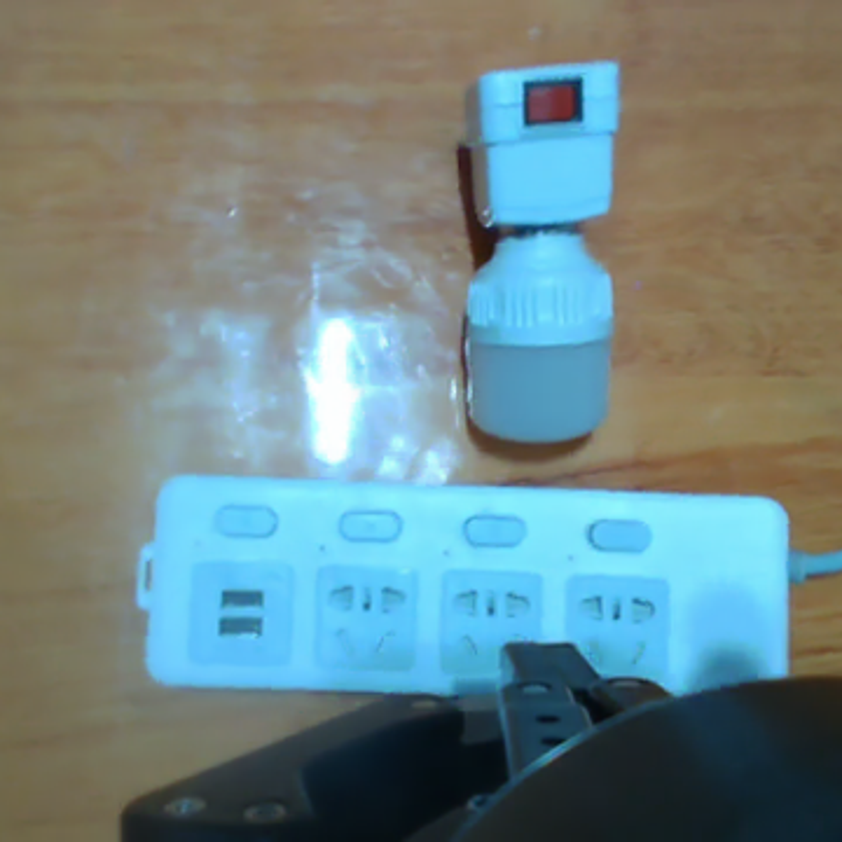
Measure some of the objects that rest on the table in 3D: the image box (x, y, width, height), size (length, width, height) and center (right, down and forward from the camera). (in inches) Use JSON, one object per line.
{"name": "white plug-in lamp socket", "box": [465, 63, 155, 379], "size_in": [4.3, 1.8, 3.1], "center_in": [1.5, -1.9, 14.2]}

